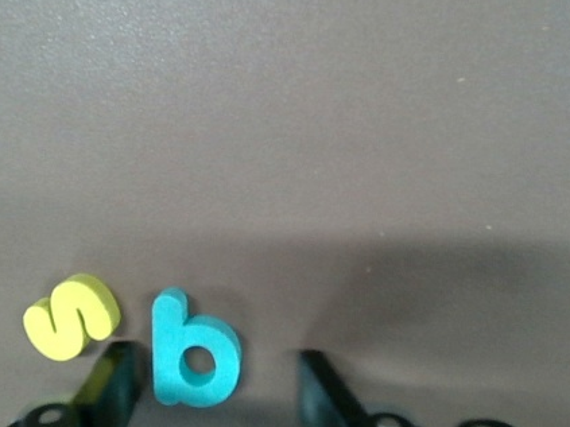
Query: Tell me the distance between pixel x=523, y=422 and the desk at x=361, y=59.
Result: Around 112 millimetres, point to point.
